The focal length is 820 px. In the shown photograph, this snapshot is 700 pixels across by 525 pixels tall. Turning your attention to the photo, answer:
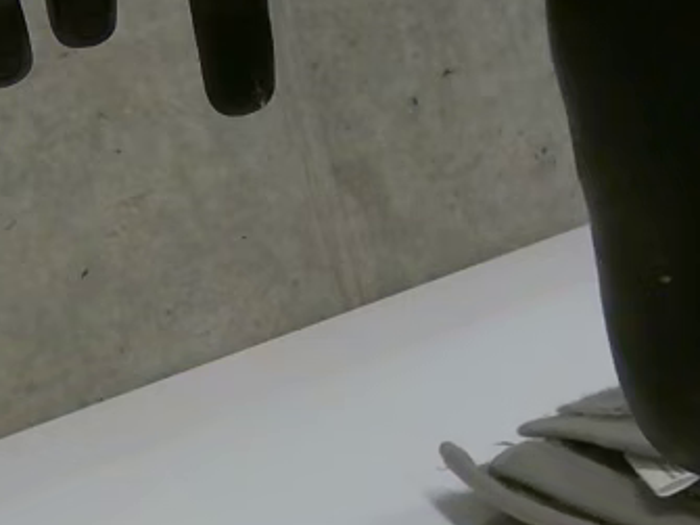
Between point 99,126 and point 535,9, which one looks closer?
point 99,126

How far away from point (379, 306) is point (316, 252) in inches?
2.71

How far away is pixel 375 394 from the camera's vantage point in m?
0.49

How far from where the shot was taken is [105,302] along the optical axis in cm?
62.1

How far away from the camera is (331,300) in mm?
697

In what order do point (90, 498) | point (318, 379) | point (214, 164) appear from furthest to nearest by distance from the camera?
point (214, 164)
point (318, 379)
point (90, 498)

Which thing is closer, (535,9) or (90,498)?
(90,498)

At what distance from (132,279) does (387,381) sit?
9.22 inches

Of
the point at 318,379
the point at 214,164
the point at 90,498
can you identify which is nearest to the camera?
the point at 90,498

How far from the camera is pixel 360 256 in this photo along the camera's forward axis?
0.71 metres

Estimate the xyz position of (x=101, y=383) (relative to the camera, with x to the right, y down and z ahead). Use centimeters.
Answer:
(-19.5, 9.5, 62.2)

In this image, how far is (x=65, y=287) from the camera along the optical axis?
60.8 cm

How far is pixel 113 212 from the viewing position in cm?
62.0

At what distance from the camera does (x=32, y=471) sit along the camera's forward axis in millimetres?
496

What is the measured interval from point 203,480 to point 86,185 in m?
0.29

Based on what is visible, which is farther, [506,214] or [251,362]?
[506,214]

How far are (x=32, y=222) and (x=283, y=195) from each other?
0.660 ft

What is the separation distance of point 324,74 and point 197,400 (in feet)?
0.95

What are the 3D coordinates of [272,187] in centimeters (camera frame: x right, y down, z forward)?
(-6.4, -6.1, 67.1)

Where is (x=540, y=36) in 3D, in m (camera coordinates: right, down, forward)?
(0.165, -0.199, 0.765)

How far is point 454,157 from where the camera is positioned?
2.418 feet

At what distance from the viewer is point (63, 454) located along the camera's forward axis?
1.689 feet

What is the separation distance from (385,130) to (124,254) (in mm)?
244
